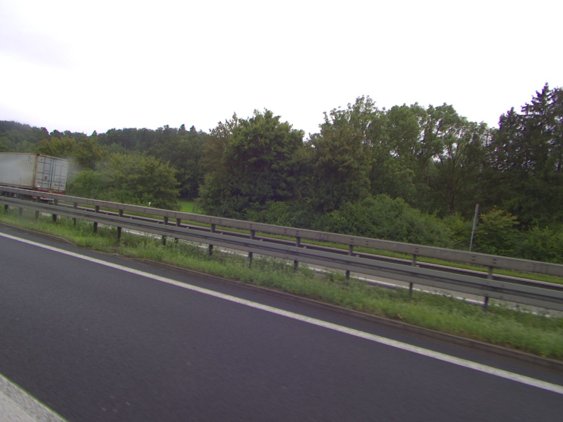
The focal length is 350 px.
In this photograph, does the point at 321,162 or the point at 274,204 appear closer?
the point at 321,162

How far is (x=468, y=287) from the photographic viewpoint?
6419mm

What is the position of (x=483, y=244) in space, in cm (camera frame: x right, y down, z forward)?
(1755, 282, 3066)

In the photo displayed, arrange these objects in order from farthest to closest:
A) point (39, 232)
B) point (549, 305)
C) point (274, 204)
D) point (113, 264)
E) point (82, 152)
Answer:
point (82, 152) > point (274, 204) > point (39, 232) > point (113, 264) > point (549, 305)

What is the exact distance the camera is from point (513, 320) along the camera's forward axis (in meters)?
6.05

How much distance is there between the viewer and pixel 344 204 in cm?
2524

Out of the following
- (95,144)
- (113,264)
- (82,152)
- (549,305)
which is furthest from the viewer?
(95,144)

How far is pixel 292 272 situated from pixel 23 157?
27.6 meters

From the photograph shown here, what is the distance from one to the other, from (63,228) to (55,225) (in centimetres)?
125

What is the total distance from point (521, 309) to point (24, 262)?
10120mm

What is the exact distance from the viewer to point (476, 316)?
645 centimetres

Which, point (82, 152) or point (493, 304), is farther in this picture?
point (82, 152)

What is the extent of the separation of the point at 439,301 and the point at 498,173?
144 feet

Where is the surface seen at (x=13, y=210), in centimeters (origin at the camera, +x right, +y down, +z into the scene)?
(-1283, -1, 1627)

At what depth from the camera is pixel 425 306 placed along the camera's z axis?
637 cm

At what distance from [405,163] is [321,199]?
20.1 m

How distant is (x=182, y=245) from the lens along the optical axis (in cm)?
1122

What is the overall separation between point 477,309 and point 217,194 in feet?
87.1

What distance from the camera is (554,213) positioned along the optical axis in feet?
131

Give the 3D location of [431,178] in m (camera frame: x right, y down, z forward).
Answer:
(24.29, -5.12, 57.29)

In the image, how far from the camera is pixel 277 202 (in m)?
28.4

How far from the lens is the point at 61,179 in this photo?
26299 millimetres
